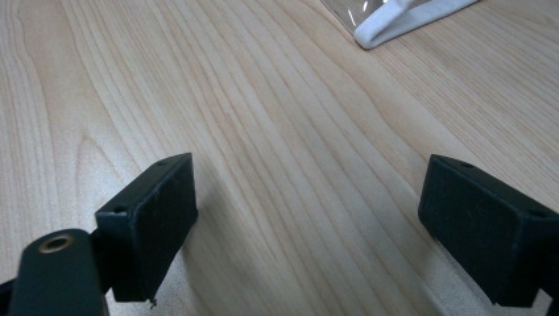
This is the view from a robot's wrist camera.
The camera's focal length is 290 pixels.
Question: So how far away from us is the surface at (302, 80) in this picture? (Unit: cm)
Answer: about 14cm

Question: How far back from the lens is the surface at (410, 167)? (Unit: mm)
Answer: about 115mm

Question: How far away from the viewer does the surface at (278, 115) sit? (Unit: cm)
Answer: about 13cm

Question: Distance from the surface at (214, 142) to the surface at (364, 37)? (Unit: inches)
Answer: about 4in

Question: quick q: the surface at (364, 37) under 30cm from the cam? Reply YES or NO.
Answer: YES

